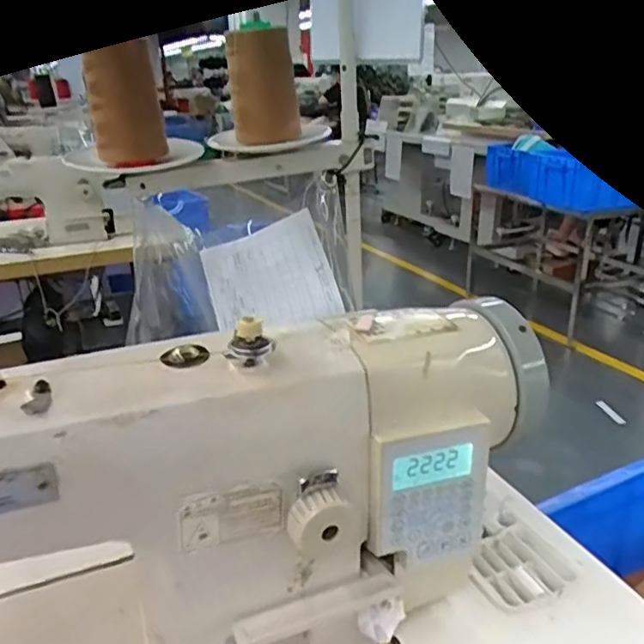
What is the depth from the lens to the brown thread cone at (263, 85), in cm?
58.6
